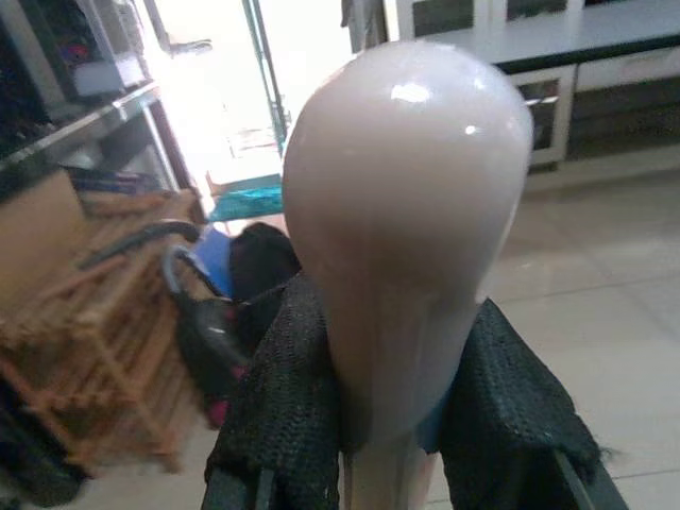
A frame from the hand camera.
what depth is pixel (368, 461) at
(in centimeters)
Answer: Its depth is about 7.7cm.
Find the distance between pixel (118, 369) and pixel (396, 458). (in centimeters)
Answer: I'd say 86.4cm.
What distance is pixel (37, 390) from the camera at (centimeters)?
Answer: 85.5cm or so.
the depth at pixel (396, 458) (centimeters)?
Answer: About 7.4cm from the camera.
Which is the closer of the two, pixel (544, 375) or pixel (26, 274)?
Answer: Pixel (544, 375) is closest.
